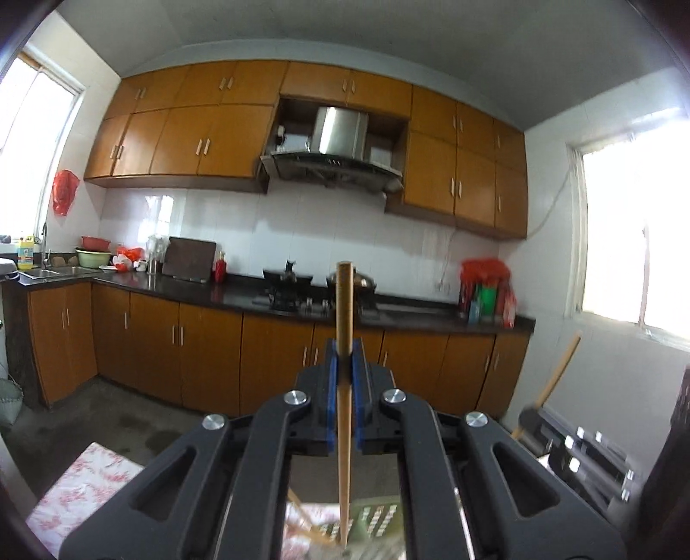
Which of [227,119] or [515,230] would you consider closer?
[227,119]

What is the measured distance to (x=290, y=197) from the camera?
185.1 centimetres

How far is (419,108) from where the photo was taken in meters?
1.54

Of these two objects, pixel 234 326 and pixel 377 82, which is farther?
pixel 377 82

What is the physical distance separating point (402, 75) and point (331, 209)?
48.25 inches

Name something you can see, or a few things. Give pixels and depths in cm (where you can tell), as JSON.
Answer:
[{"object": "wooden chopstick", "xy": [344, 310], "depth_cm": 9.8}, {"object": "blurred green holder", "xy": [380, 526]}]

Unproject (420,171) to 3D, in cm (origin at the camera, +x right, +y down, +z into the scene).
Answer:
(50.4, -72.0, 157.9)

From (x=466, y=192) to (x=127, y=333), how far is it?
7.943ft

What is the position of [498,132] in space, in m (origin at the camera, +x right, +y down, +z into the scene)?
(1.271, -1.224, 1.644)

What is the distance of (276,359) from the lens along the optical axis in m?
1.35

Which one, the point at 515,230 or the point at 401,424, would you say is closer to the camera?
the point at 401,424

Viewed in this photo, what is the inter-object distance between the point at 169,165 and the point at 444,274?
2205mm

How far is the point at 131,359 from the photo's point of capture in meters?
1.22

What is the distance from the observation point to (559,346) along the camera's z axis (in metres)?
1.29

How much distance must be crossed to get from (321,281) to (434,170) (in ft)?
3.67

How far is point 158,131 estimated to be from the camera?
1.31 m

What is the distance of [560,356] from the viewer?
1255 mm

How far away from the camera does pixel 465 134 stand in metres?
1.60
